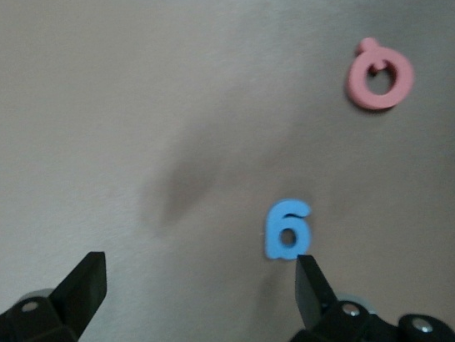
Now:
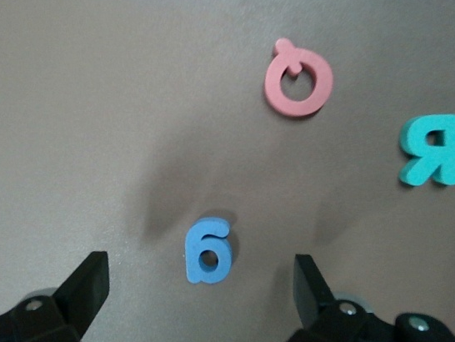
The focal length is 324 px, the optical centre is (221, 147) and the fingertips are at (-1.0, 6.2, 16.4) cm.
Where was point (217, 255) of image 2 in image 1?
[297, 233]
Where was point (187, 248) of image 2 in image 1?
[269, 225]
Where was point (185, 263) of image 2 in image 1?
[263, 240]
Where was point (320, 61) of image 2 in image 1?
[402, 59]
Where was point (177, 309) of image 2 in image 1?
[253, 284]
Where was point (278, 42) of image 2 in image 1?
[364, 41]
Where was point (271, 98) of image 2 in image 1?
[355, 91]
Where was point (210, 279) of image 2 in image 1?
[289, 255]
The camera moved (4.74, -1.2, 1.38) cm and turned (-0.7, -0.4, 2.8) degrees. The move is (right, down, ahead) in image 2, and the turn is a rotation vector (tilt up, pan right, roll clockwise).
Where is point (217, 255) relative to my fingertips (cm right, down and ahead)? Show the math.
Match in image 1: (297, 233)
Lens distortion: small
Without the rotation = (297, 233) rotated by (0.7, 0.4, -2.8) degrees = (303, 225)
Disparity in x = 303 - 217 = 86 px
Pixels from centre = 303 - 221 = 82 px
Depth = (focal length * move right - pixels from centre * move ahead) / disparity = (324 * 4.74 - 82 * 1.38) / 86 = (1535.76 - 113.16) / 86 = 1422.6 / 86 = 16.5 cm
Right of the camera = (x - centre x) * depth / focal length = (217 - 221) * 16.5 / 324 = -0.2 cm
Down from the camera = (y - centre y) * depth / focal length = (255 - 147) * 16.5 / 324 = 5.5 cm
Offset = (right, down, depth) - fingertips = (-0.2, 5.5, 16.5) - (-1.0, 6.2, 16.4) = (0.8, -0.7, 0.1) cm
Between the fingers? yes
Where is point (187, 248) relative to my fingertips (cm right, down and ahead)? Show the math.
Match in image 1: (269, 225)
Lens distortion: small
Without the rotation = (269, 225) rotated by (0.7, 0.4, -2.8) degrees = (275, 218)
Disparity in x = 275 - 187 = 88 px
Pixels from centre = 275 - 221 = 54 px
Depth = (focal length * move right - pixels from centre * move ahead) / disparity = (324 * 4.74 - 54 * 1.38) / 88 = (1535.76 - 74.52) / 88 = 1461.24 / 88 = 16.6 cm
Right of the camera = (x - centre x) * depth / focal length = (187 - 221) * 16.6 / 324 = -1.7 cm
Down from the camera = (y - centre y) * depth / focal length = (248 - 147) * 16.6 / 324 = 5.2 cm
Offset = (right, down, depth) - fingertips = (-1.7, 5.2, 16.6) - (-1.0, 6.2, 16.4) = (-0.7, -1.0, 0.2) cm
Between the fingers? maybe
